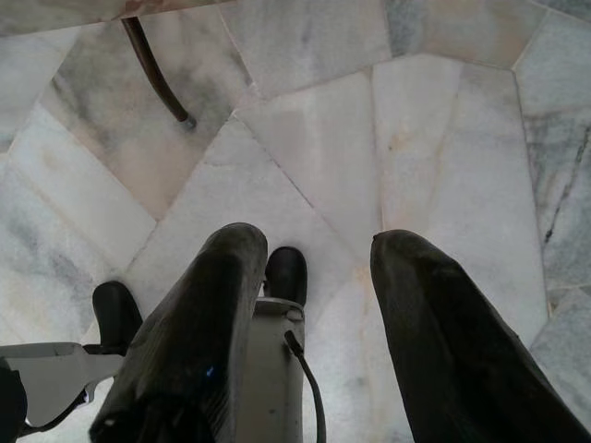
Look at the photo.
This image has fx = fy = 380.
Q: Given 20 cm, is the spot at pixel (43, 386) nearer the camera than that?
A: Nope
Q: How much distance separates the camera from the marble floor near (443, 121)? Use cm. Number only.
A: 63.5
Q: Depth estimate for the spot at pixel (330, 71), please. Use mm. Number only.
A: 645
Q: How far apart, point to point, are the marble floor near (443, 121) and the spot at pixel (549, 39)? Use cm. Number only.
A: 22.3
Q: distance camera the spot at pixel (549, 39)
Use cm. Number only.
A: 62.4
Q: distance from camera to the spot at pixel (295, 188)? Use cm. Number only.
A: 65.0
